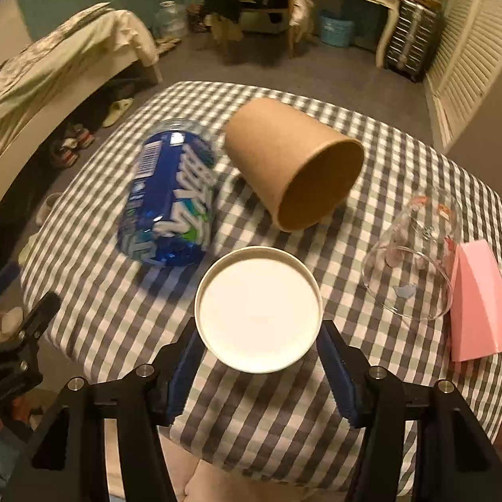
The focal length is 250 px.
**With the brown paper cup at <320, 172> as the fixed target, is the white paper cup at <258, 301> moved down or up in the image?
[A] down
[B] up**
[B]

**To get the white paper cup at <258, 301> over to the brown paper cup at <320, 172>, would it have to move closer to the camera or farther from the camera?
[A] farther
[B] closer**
[A]

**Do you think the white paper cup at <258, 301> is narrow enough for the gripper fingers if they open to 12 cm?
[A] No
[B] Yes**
[B]

